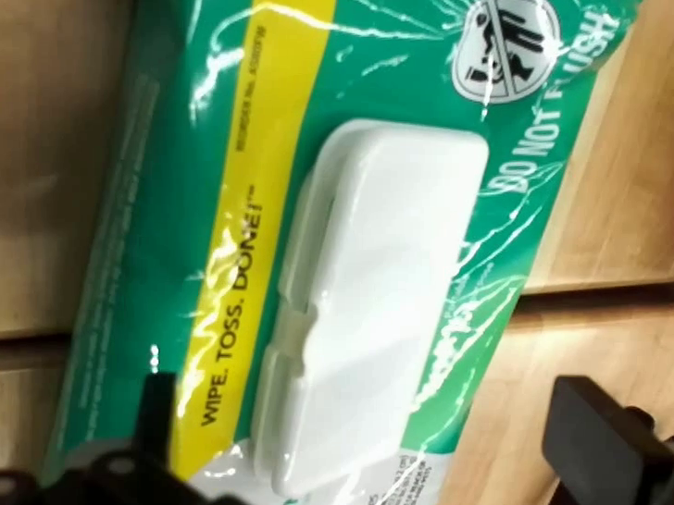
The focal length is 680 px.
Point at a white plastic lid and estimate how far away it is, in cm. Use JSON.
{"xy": [388, 195], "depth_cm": 17.5}
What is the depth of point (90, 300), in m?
0.176
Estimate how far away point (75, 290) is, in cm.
21.2
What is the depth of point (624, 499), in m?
0.131
